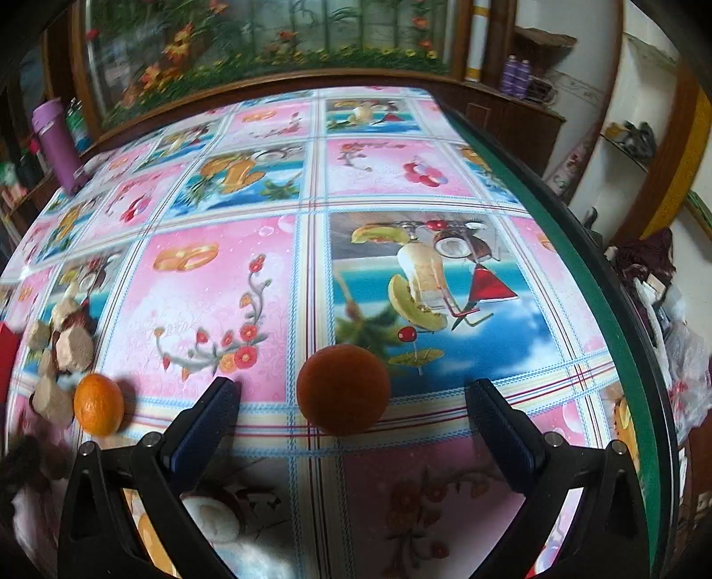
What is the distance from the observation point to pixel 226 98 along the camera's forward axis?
0.803 m

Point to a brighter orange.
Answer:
(99, 404)

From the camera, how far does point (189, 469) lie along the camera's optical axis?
0.202ft

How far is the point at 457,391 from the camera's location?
111 millimetres

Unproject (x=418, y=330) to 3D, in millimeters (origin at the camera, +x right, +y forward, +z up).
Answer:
(32, 130, -14)

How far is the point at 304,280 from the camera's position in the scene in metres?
0.148

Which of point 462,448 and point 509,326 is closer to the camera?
point 462,448

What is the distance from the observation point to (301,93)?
35.5cm

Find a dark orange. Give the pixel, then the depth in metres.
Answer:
(342, 387), 0.087 metres

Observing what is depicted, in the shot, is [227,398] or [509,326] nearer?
[227,398]

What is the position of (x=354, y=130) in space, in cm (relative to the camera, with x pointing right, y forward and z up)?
(0.3, 28.7, 20.6)

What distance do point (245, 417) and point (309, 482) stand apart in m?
0.039

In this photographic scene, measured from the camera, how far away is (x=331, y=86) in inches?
33.56

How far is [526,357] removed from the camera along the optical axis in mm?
119

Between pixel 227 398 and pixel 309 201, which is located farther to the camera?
pixel 309 201

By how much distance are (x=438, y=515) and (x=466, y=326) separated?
0.091 metres

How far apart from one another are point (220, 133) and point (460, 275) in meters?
0.372

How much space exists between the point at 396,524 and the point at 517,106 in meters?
1.393

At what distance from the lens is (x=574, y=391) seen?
0.106 meters
